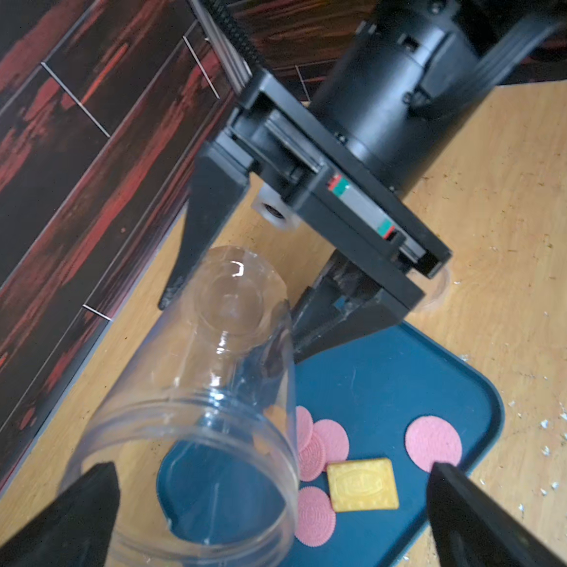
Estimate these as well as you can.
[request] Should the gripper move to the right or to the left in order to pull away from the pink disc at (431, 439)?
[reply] left
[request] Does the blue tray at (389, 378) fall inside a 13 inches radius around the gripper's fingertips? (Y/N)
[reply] Y
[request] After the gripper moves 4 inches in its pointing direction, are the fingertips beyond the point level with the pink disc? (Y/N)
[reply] N
